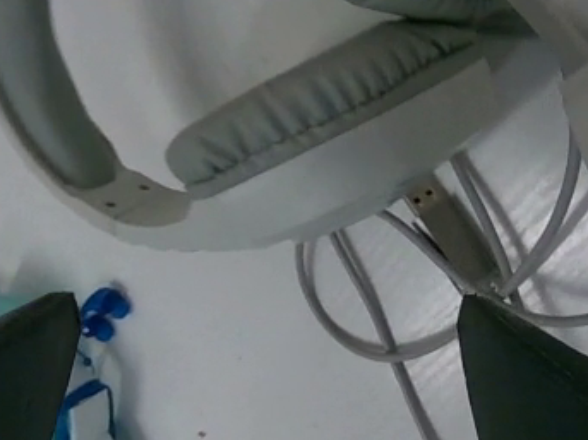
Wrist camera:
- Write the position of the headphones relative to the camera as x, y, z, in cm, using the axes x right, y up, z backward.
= (0.8, 2.3, -19.3)
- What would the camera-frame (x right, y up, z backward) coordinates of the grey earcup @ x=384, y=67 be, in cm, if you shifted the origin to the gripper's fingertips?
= (3.3, 6.4, -4.3)
